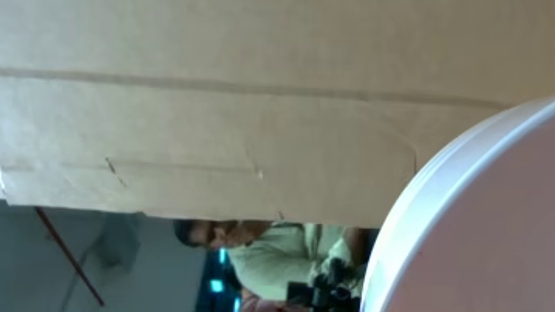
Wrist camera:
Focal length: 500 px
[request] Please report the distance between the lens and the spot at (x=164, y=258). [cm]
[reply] It's roughly 406.7 centimetres from the lens.
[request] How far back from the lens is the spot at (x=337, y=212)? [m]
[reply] Looks like 0.425 metres.
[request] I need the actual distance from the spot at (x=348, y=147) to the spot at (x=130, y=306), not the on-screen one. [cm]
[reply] Best guess: 385.2 centimetres.
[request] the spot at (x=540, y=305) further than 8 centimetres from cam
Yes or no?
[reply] Yes.
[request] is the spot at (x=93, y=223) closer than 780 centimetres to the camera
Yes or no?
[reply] Yes.
